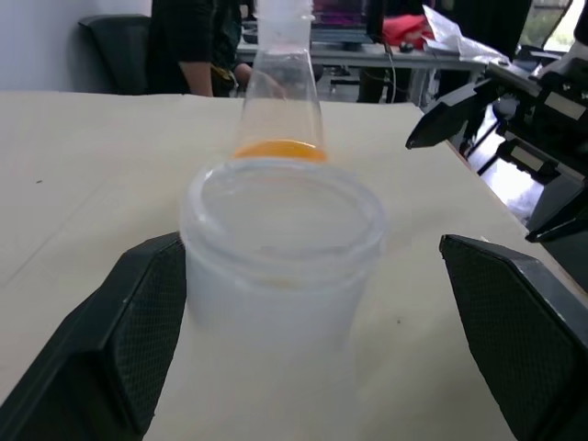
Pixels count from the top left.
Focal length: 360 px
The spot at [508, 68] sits 205 mm from the camera.
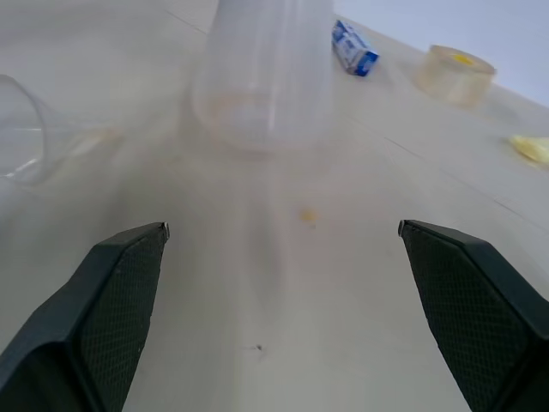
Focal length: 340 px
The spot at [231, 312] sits 181 mm from the camera.
